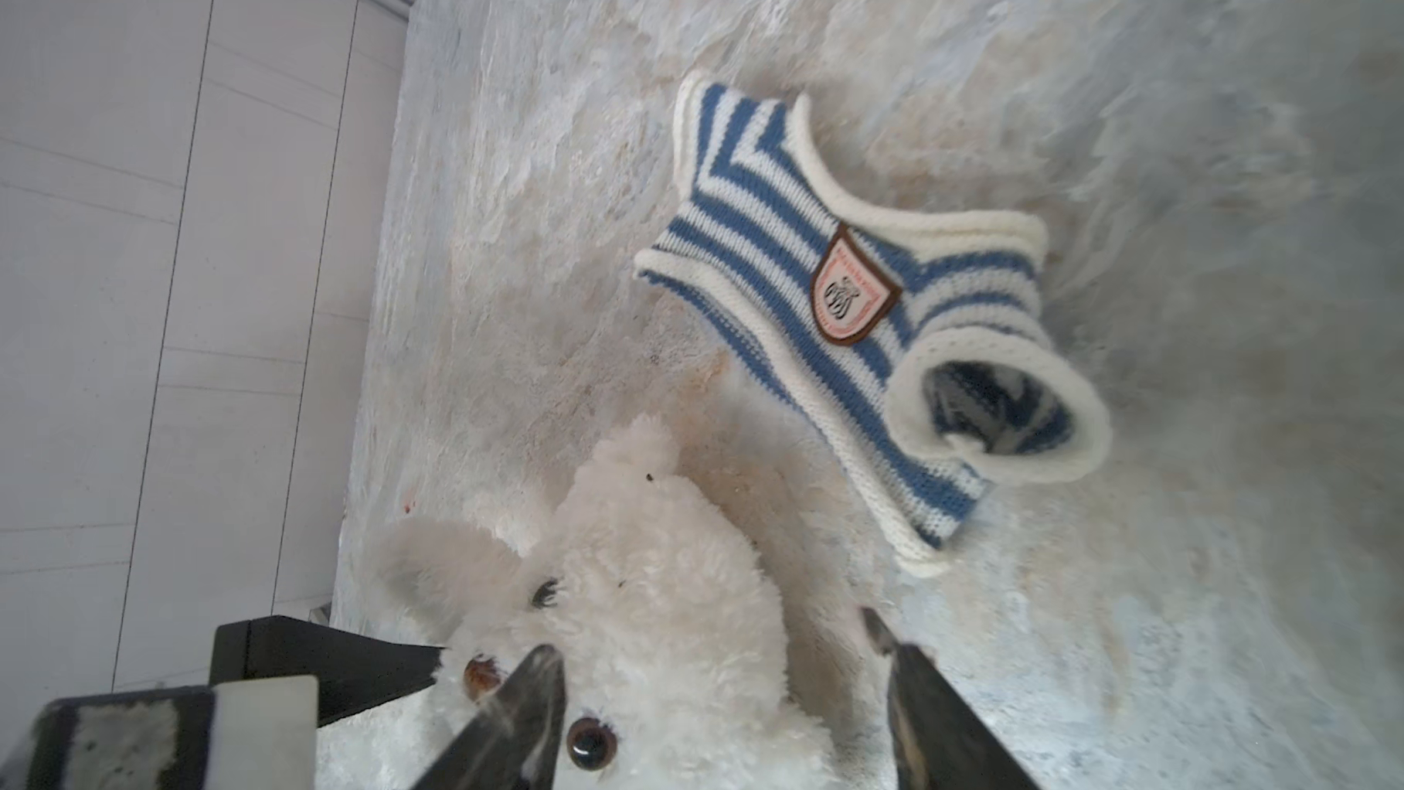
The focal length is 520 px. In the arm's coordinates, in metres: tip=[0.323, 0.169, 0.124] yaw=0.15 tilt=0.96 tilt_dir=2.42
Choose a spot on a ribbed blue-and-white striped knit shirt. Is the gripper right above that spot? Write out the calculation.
Ribbed blue-and-white striped knit shirt: pixel (771, 257)
Where the gripper would land: (929, 593)
Offset right in the image: about -0.048 m
Offset up in the image: about 0.120 m
Image right, in the arm's axes = (cos(yaw), sin(yaw)) = (cos(0.15), sin(0.15)) = (0.989, 0.149)
Image up, in the arm's axes = (-sin(yaw), cos(yaw)) = (-0.149, 0.989)
Move = offset right * image right + offset up * image up = -0.048 * (0.989, 0.149) + 0.120 * (-0.149, 0.989) = (-0.065, 0.112) m
Target = tip + move = (0.323, 0.169) + (-0.065, 0.112) = (0.258, 0.281) m
Length of the move = sqrt((-0.065)^2 + 0.112^2) = 0.129 m
Lined up (within 0.02 m)? 0.129 >= 0.02, so no
